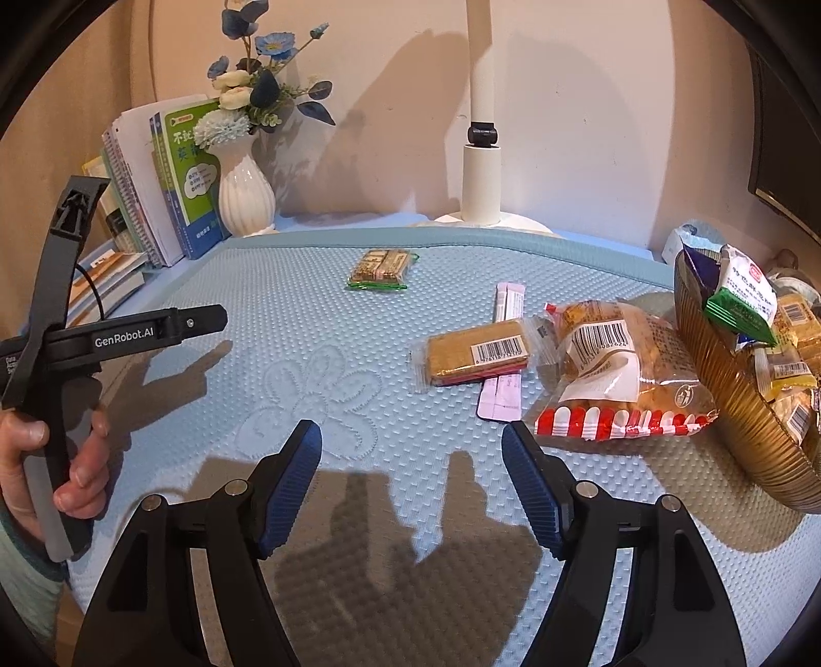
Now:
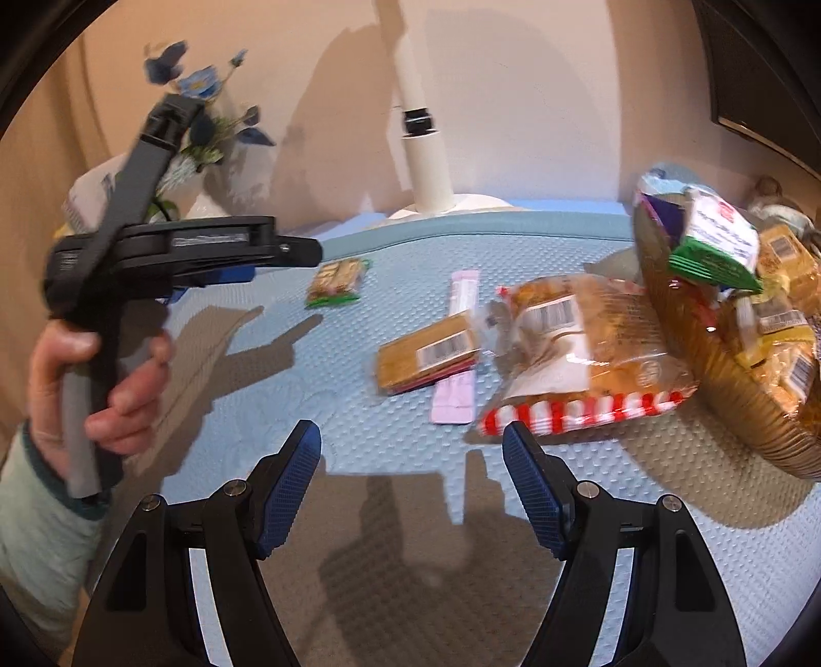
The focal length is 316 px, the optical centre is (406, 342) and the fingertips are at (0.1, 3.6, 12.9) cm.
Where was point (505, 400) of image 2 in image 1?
[561, 402]
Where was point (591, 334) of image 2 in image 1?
[640, 355]
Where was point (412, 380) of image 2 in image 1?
[463, 374]
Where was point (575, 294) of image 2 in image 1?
[625, 320]
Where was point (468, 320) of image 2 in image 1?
[521, 326]
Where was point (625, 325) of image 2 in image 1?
[667, 352]
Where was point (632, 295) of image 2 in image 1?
[670, 329]
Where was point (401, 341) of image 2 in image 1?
[453, 335]
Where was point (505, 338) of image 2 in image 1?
[555, 349]
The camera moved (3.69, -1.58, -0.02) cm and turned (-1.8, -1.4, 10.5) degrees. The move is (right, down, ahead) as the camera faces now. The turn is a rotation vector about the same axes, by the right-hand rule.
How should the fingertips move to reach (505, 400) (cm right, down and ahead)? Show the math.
In image 1: (561, 402)
Lens distortion: too large to triangulate
Depth by eye ≈ 13.6 cm
Right of the camera ≈ 4.4 cm
Down from the camera ≈ 2.6 cm
From the fingertips = (right, down, depth) − fingertips = (4.4, 2.6, 13.6) − (0.1, 3.6, 12.9) = (4.3, -1.0, 0.7) cm
Would the fingertips close on that exact spot? maybe
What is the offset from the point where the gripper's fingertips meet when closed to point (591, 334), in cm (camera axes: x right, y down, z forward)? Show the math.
In image 1: (640, 355)
Lens distortion: too large to triangulate
Depth by eye ≈ 12.3 cm
Right of the camera ≈ 8.2 cm
Down from the camera ≈ -0.4 cm
From the fingertips = (right, down, depth) − fingertips = (8.2, -0.4, 12.3) − (0.1, 3.6, 12.9) = (8.1, -4.0, -0.6) cm
Would the fingertips close on that exact spot? no
